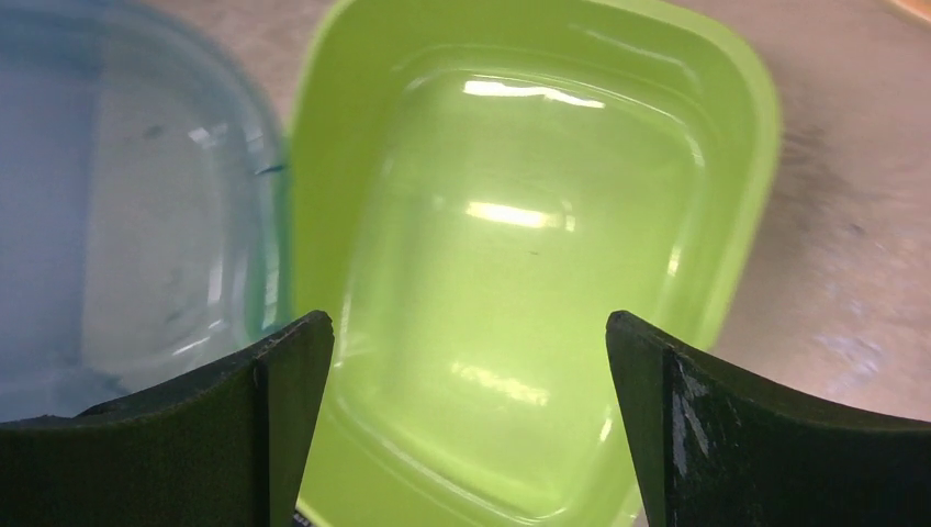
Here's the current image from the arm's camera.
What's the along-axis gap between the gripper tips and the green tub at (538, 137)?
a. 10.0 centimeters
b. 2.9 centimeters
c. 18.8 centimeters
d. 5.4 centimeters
c.
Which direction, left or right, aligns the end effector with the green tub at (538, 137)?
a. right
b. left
a.
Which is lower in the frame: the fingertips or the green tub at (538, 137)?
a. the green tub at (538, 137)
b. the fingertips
b.
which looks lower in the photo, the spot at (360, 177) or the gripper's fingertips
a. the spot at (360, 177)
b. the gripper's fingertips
b.
